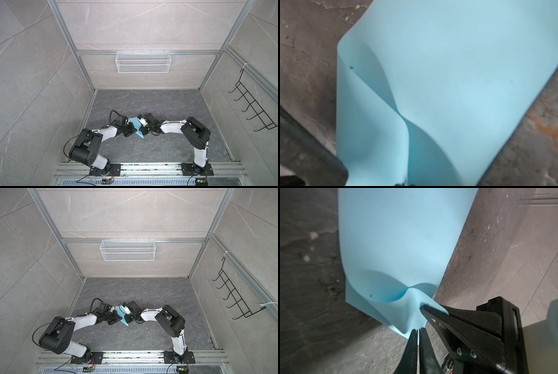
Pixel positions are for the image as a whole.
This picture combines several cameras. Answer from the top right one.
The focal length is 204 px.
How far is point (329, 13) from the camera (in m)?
0.14
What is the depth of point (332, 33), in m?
0.13
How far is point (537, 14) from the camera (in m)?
0.09
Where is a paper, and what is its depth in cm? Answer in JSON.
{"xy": [468, 27], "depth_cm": 10.0}
